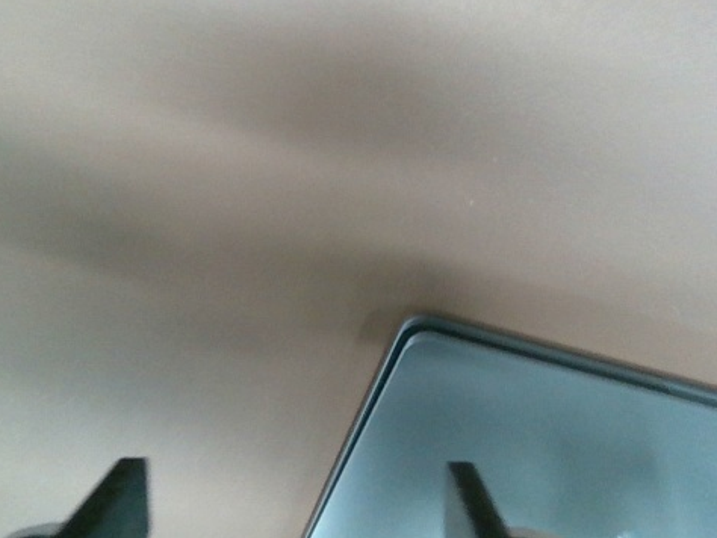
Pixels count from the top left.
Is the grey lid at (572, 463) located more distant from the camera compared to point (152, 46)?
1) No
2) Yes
2
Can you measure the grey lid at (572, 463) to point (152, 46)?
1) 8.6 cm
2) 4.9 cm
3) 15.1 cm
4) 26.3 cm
4
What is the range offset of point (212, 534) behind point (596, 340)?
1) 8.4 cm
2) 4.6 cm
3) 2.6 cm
2
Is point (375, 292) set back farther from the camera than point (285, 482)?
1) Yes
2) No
2
